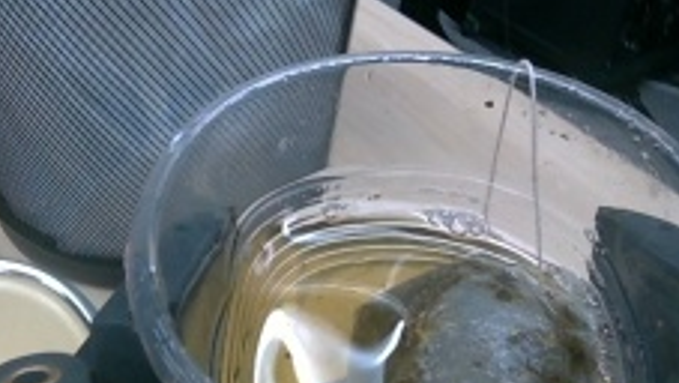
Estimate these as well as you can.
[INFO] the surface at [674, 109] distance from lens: 185.2 cm
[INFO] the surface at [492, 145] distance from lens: 12.0 cm
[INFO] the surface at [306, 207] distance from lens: 12.9 cm
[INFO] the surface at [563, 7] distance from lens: 170.0 cm
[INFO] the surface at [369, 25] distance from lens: 60.1 cm
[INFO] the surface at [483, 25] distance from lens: 186.8 cm
